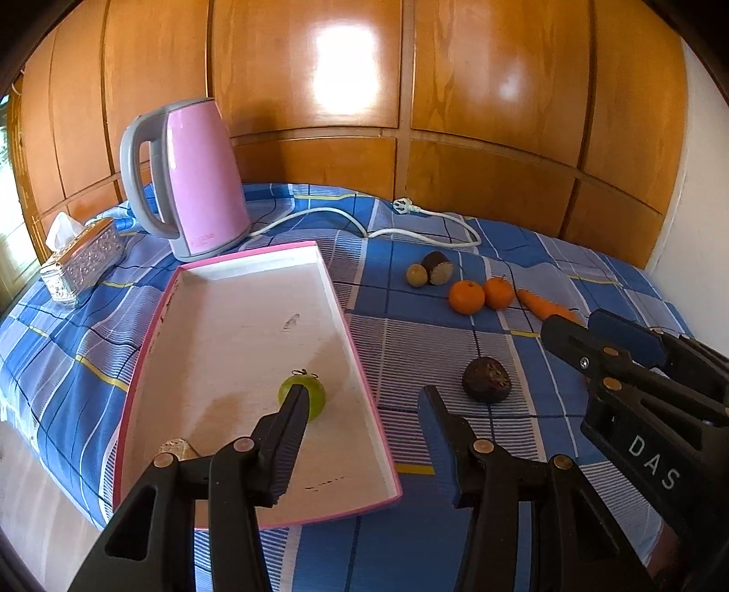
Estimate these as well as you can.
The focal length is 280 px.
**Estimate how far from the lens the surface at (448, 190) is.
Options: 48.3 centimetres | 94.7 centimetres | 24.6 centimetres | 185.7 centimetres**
48.3 centimetres

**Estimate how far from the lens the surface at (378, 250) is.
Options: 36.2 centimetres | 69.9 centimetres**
36.2 centimetres

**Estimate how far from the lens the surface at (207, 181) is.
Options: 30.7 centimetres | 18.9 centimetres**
30.7 centimetres

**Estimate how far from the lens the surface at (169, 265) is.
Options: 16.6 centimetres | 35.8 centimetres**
35.8 centimetres

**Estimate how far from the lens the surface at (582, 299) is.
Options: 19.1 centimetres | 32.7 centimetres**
32.7 centimetres

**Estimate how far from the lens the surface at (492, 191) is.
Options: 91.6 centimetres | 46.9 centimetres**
46.9 centimetres

